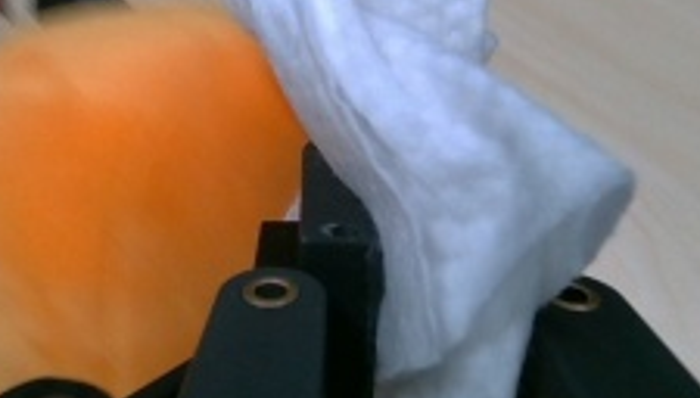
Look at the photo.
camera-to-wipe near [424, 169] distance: 72 millimeters
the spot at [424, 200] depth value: 72 millimeters
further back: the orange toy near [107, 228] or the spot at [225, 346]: the orange toy near [107, 228]
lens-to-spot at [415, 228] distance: 73 millimeters
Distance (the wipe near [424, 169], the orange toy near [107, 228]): 65 millimeters
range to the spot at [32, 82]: 108 millimeters
